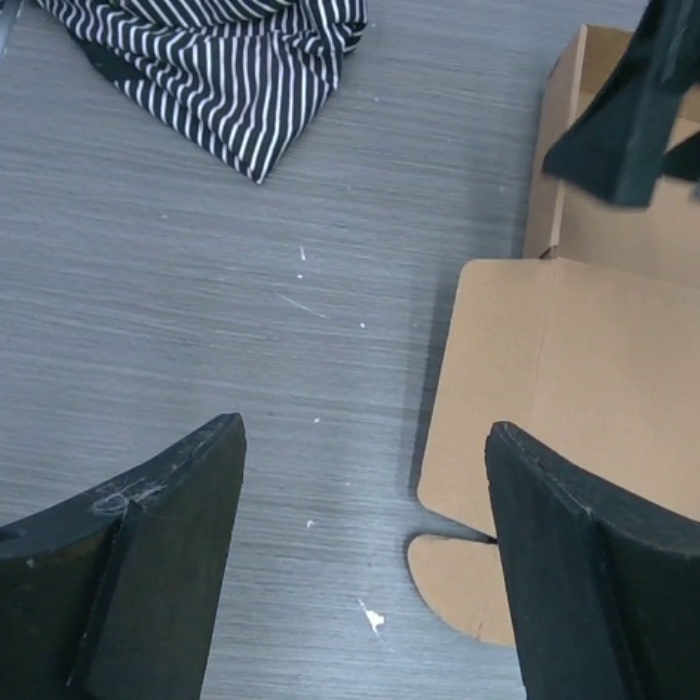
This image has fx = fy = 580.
The lateral offset of the box at (666, 352) from the gripper fingertips is nineteen centimetres to the right.
For the fingertips to be even with the box at (666, 352), the arm must advance fifteen centimetres.
